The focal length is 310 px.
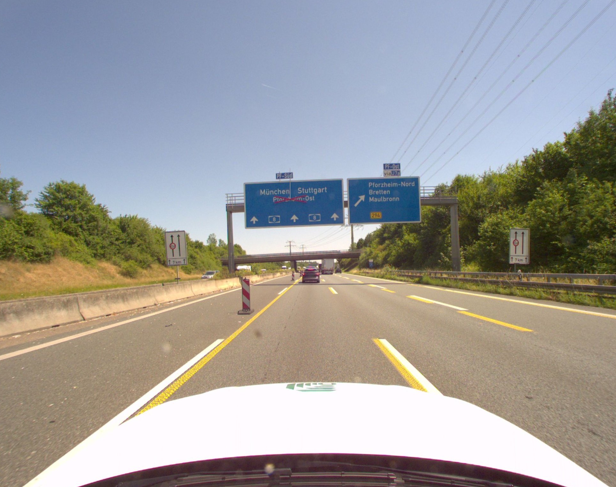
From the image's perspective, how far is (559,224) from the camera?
20015 millimetres

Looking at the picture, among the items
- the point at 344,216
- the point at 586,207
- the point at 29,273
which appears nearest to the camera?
the point at 586,207

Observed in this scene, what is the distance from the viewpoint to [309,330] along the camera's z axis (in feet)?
24.5

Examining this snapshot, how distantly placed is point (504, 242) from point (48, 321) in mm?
28574

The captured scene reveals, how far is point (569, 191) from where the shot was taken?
23085mm

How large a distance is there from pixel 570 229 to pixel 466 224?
1542 centimetres

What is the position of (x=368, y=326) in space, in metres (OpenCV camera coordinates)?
(1.56, 2.12, 7.85)

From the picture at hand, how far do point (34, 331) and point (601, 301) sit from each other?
1856cm

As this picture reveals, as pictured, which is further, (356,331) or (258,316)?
(258,316)

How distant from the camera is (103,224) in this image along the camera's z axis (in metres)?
54.9

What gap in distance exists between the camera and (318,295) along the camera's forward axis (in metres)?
17.0

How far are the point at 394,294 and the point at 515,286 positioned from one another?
6256 millimetres

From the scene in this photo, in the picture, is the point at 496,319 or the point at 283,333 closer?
the point at 283,333

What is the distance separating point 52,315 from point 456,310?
12.6 metres

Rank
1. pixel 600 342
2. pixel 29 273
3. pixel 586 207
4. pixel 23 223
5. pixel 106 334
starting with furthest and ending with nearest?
pixel 23 223 → pixel 29 273 → pixel 586 207 → pixel 106 334 → pixel 600 342

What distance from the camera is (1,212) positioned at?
3760 cm

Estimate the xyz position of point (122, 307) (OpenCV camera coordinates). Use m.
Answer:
(-6.93, 2.38, 11.40)

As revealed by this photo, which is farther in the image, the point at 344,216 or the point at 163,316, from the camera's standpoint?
the point at 344,216

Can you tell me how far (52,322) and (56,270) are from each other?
39.0 metres

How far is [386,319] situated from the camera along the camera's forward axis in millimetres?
8839

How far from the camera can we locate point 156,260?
69068 mm

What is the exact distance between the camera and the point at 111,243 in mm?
55410

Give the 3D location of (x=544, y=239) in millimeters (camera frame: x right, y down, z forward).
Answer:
(15760, -226, 20683)
